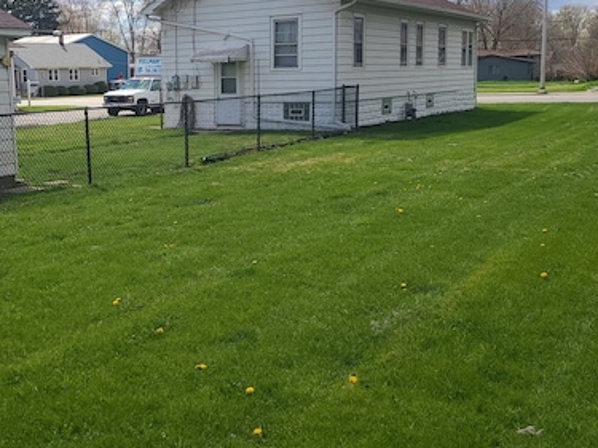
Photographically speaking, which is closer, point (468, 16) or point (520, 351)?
point (520, 351)

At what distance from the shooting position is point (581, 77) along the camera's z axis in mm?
56619

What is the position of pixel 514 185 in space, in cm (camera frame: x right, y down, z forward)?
(277, -52, 934)

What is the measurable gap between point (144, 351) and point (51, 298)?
4.05ft

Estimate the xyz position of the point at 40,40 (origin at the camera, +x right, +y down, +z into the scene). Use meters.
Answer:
(-23.45, -16.64, 59.34)

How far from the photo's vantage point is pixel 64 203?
8.53 metres

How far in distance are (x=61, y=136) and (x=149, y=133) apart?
7.85ft

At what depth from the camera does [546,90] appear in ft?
136

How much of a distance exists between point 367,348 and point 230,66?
1608 cm

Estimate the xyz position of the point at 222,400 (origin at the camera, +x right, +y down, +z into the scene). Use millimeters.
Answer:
(-391, 885, 3528)

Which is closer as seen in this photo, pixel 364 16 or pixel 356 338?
pixel 356 338

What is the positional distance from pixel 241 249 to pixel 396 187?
3.55 m

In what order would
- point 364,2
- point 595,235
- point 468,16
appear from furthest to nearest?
point 468,16 → point 364,2 → point 595,235

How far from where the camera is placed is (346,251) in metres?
6.19

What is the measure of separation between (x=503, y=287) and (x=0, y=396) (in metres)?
3.51

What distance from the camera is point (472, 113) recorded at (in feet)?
77.8

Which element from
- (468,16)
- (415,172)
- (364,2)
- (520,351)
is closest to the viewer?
(520,351)

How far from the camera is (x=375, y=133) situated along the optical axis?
17.1m

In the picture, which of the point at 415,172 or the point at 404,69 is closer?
the point at 415,172

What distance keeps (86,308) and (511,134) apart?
13.3 meters

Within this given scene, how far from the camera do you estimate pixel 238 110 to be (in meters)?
19.2

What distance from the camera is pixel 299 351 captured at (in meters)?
4.13

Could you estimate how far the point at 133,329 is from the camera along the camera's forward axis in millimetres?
4396
